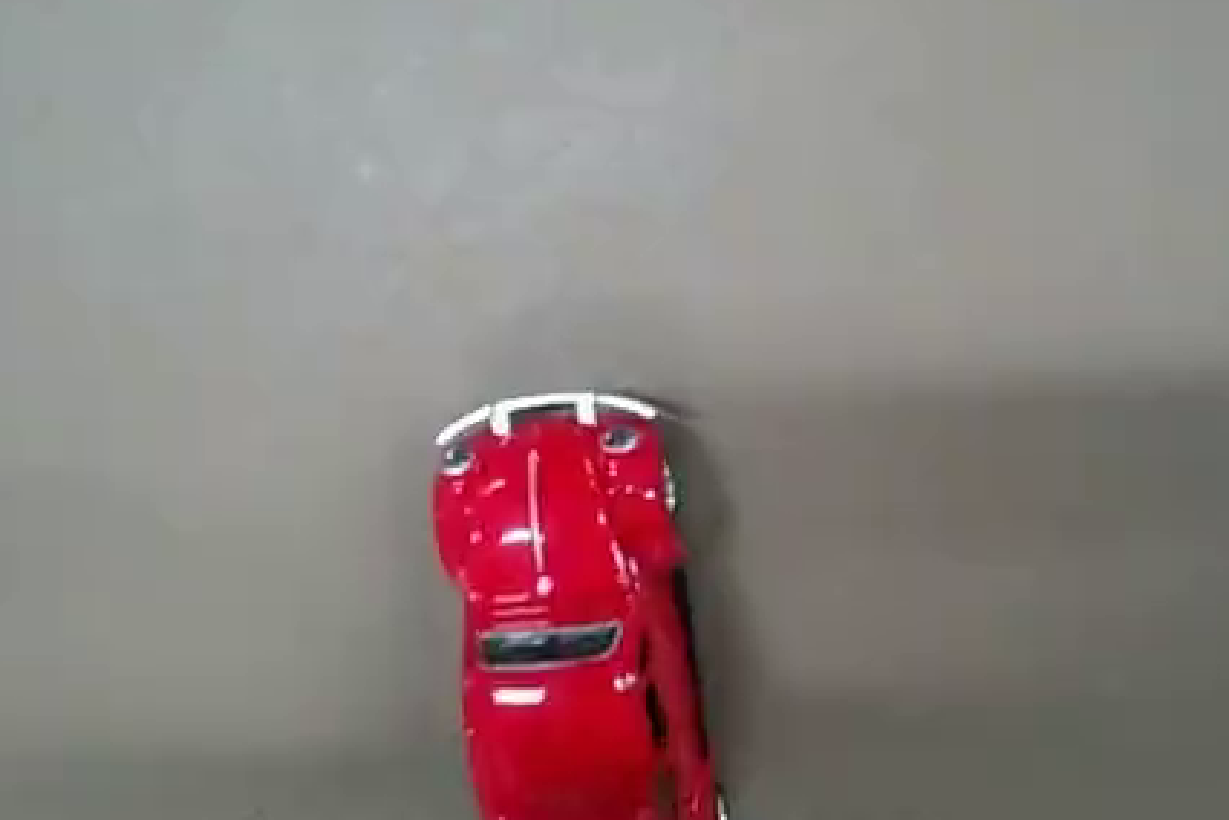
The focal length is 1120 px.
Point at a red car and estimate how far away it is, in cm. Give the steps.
Pixel: (601, 804)
Edge pixels: (462, 699), (693, 662)
Span in pixels = √((693 − 462)² + (699 − 662)²) = 234 px
Physical span ≈ 4.3 cm
Distance = focal length × physical span ÷ span in pixels = 1120 × 4.3 ÷ 234 = 20.6 cm
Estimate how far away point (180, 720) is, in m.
0.245
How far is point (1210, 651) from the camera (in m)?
0.215
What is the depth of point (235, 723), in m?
0.244
